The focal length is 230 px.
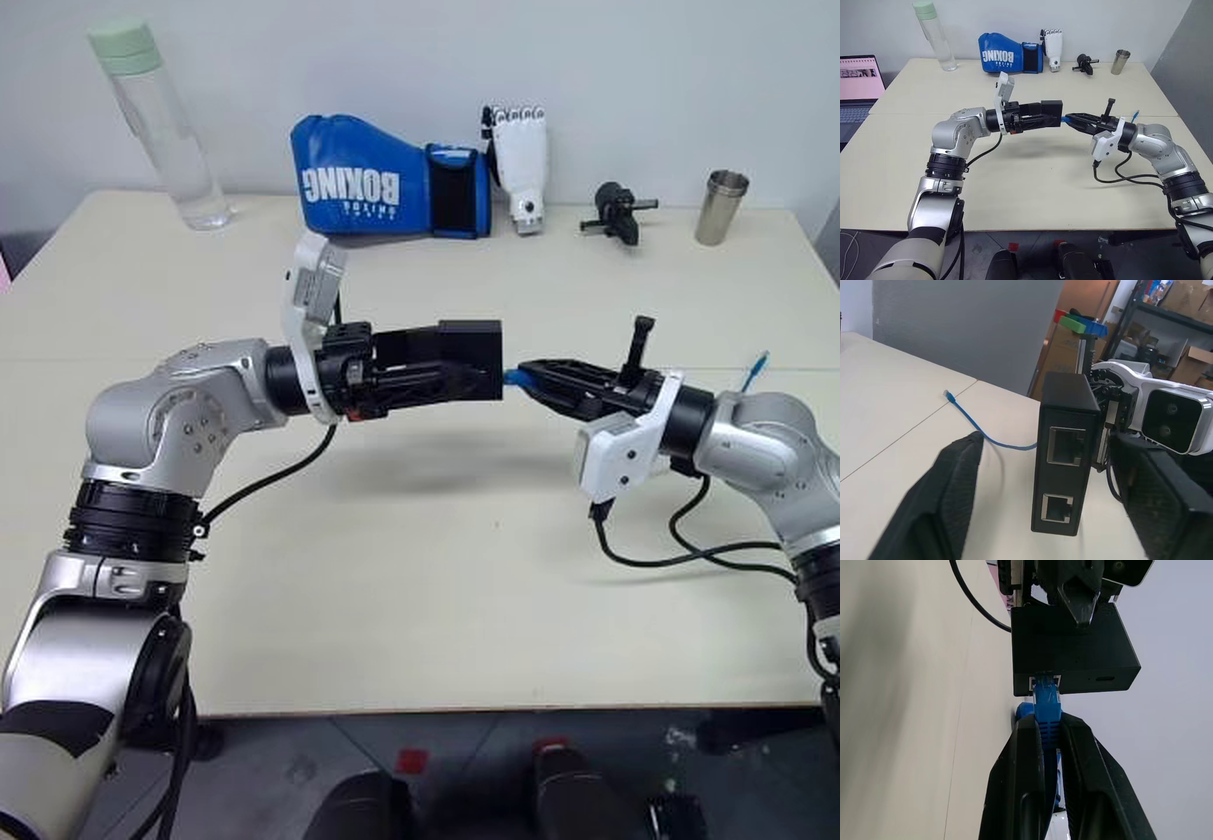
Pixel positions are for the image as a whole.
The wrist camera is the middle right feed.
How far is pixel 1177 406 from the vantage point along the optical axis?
14.9cm

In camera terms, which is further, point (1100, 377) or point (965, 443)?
point (1100, 377)

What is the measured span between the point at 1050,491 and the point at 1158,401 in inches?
4.33

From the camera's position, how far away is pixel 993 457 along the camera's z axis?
1.173 ft

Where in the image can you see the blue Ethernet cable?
[969, 418]

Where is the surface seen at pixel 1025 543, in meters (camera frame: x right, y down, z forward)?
(-0.002, 0.137, 0.254)

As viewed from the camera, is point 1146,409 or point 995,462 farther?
point 995,462

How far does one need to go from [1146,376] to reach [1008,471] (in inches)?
8.80

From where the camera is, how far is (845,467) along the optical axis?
0.261 metres

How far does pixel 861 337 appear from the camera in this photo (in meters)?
0.614

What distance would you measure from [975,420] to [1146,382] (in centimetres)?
32.5

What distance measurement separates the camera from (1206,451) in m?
0.147

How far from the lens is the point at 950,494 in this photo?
0.064 metres

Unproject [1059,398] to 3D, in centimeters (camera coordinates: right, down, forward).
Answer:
(1.4, -0.9, 9.7)

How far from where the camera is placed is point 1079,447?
0.092 meters

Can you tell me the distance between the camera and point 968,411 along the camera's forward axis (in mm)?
453

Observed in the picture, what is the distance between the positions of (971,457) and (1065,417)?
4.0 cm

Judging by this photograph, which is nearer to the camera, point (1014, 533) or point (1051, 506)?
point (1051, 506)
